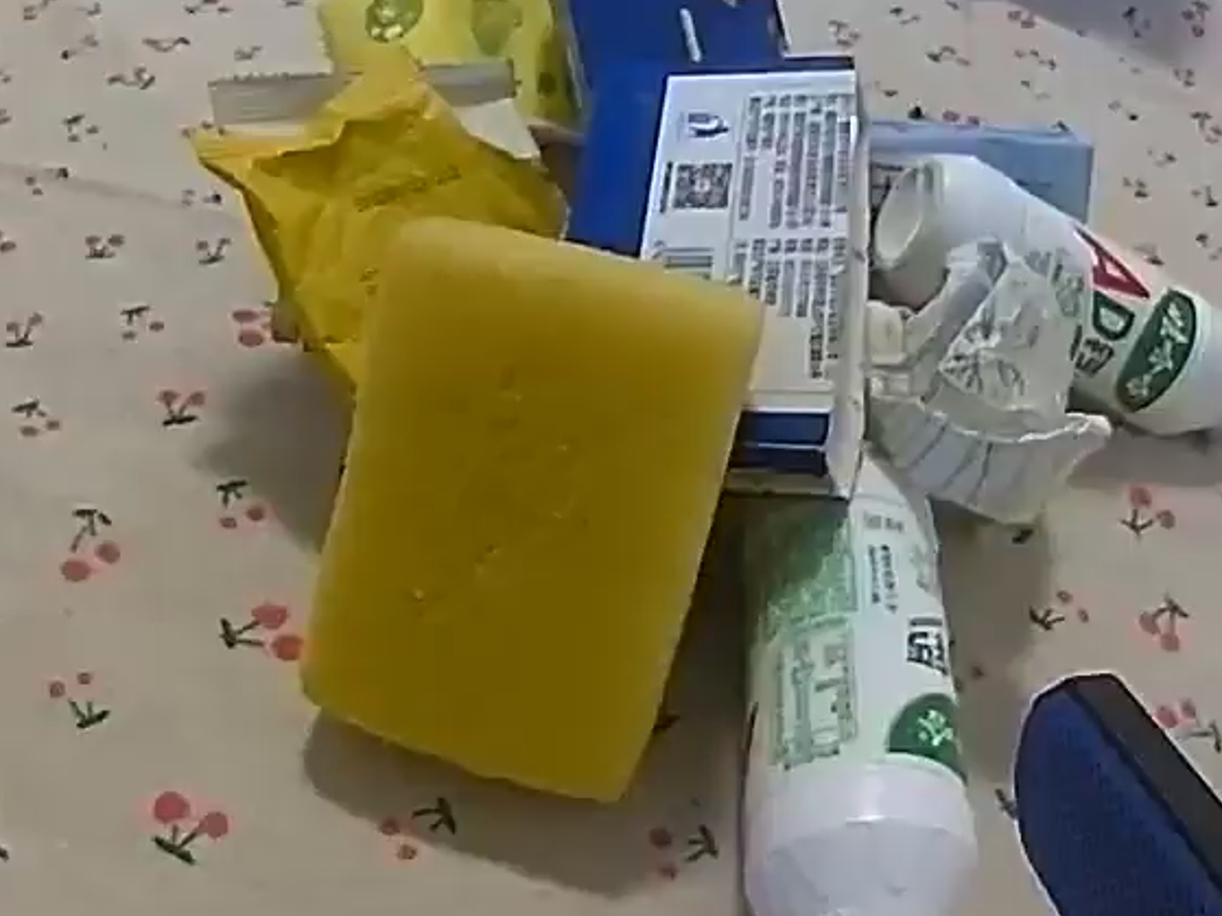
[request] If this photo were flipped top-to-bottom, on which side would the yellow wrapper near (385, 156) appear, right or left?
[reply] Left
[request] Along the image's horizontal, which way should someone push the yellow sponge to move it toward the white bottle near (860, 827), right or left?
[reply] Right
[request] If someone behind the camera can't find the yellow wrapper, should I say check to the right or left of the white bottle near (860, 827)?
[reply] Left
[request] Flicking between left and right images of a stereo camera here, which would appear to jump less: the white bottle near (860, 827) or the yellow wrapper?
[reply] The yellow wrapper
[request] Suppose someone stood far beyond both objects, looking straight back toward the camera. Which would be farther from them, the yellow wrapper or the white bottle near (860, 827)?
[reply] The white bottle
